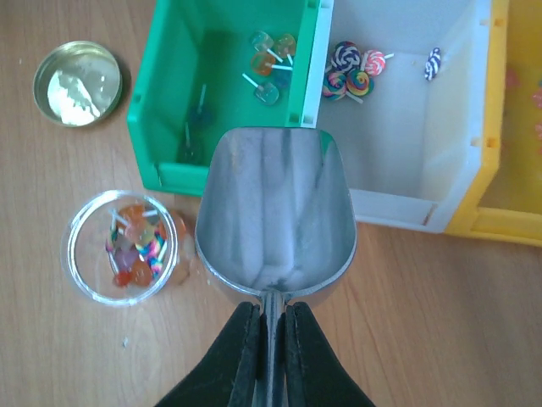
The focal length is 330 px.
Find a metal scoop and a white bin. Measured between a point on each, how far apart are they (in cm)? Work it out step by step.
Metal scoop: pixel (275, 228), depth ≈ 12.2 cm
White bin: pixel (409, 143), depth ≈ 29.7 cm
Offset across the image ≈ 13.7 cm
Depth offset = 29.7 - 12.2 = 17.5 cm
Total distance = √(offset across the image² + depth offset²) = √(13.7² + 17.5²) = 22.2 cm
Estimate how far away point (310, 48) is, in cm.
23.3
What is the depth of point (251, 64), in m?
0.311
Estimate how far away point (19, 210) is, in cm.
30.9
